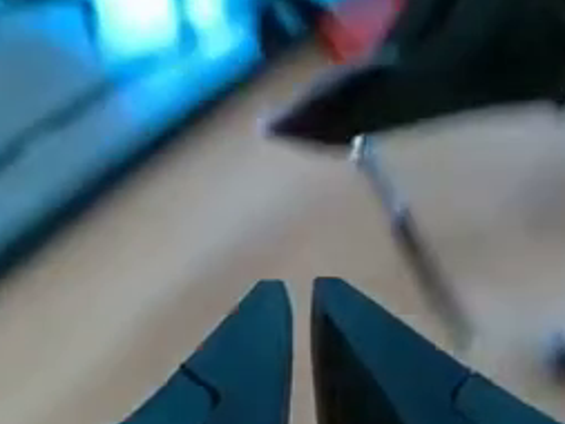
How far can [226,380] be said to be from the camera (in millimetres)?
72

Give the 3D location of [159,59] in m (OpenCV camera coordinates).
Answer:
(-0.410, -0.508, 2.358)

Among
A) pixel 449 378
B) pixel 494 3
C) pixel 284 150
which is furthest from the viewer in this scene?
pixel 284 150

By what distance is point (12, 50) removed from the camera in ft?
8.08

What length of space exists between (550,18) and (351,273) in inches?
10.07

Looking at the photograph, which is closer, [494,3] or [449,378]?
[449,378]

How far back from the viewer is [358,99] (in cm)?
26.2

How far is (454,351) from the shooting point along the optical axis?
16.31 inches

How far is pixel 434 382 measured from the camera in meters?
0.07

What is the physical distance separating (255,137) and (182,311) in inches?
7.21

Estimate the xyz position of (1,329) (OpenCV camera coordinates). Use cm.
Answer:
(-17.4, 7.2, 43.4)

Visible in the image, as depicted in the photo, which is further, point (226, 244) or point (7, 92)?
point (7, 92)

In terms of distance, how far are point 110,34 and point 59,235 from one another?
214.8cm

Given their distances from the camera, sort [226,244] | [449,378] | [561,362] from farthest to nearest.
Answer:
[226,244] > [561,362] > [449,378]

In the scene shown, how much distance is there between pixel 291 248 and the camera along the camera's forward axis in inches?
18.86

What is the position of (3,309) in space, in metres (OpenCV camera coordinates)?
(-0.178, 0.062, 0.446)

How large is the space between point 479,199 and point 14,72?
2153 mm

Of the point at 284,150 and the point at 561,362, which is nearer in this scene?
the point at 561,362

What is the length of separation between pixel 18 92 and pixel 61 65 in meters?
0.19

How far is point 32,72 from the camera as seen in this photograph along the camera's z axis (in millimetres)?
2333

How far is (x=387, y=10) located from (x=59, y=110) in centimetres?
168.5

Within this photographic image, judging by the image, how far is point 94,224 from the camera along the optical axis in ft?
1.66

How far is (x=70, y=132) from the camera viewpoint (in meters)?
2.06
